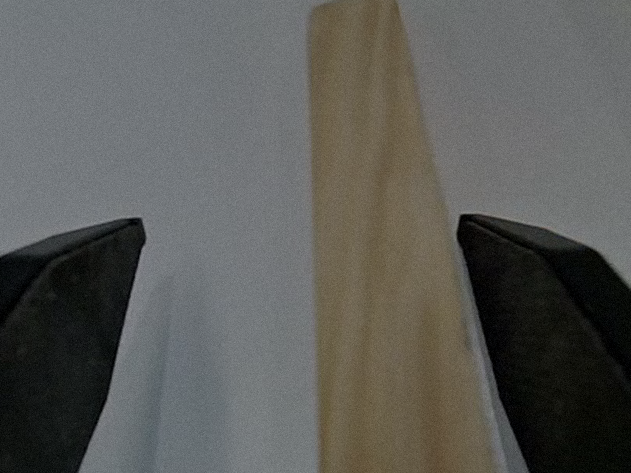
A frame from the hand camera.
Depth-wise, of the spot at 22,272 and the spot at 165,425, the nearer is the spot at 22,272.
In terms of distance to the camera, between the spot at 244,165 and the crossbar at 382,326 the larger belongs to the spot at 244,165.
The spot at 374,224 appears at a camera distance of 9.3 centimetres.
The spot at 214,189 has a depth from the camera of 13.2 centimetres.
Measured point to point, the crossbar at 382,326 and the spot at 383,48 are 7.6 centimetres apart.
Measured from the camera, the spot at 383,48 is 12.1 centimetres away.
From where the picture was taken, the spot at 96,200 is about 14.1 centimetres away.
